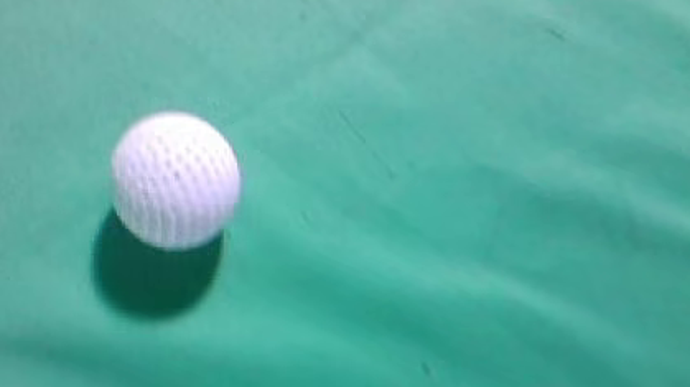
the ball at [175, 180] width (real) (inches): 1.5
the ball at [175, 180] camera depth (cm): 22.8
